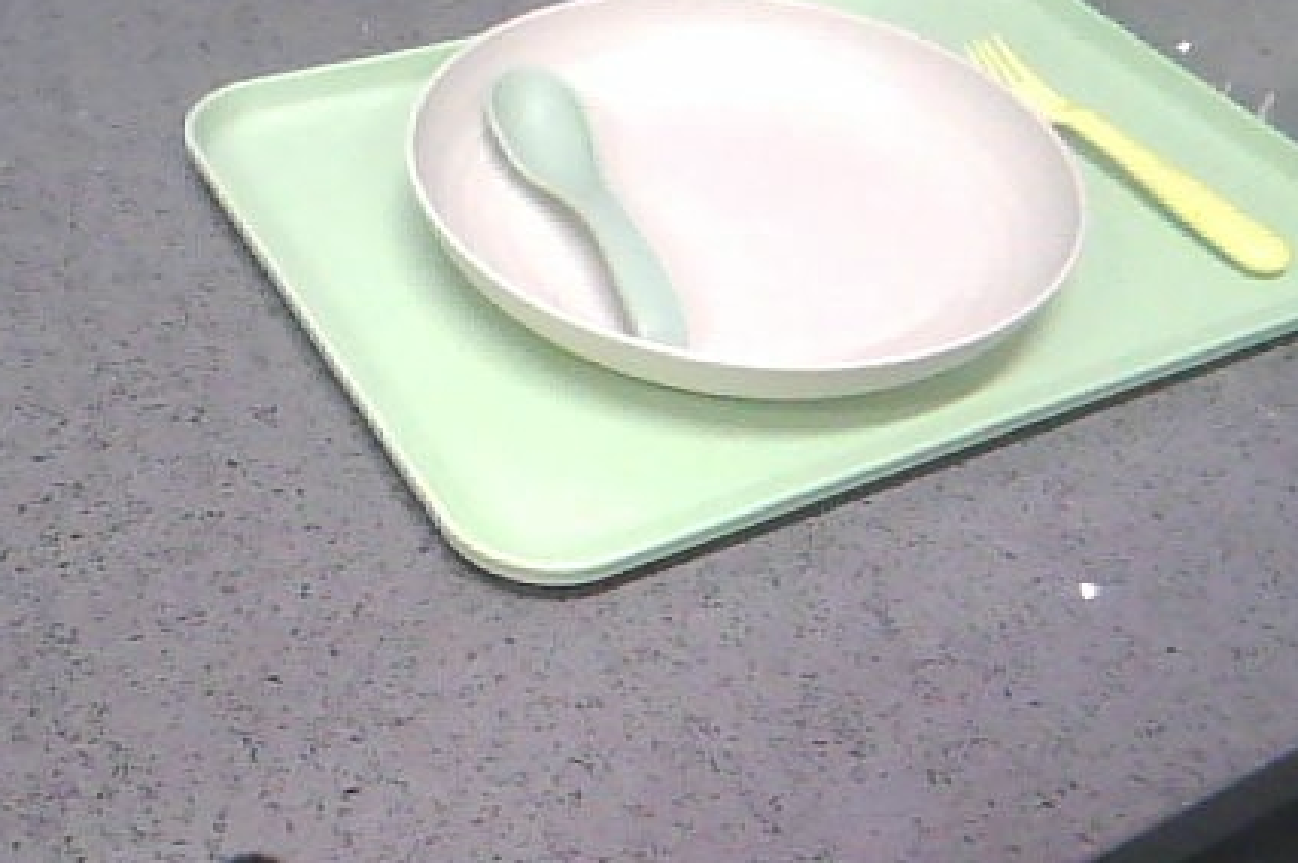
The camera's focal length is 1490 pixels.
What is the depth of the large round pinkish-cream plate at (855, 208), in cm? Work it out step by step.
Actual size ≈ 21.6 cm
Edges: (410, 133), (1073, 257)
Size in the image = √((1073 − 410)² + (257 − 133)²) = 674 px
Distance = focal length × actual size / size in the image = 1490 × 21.6 / 674 = 47.8 cm
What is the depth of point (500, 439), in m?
0.434
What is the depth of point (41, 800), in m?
0.346
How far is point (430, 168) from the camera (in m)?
0.482
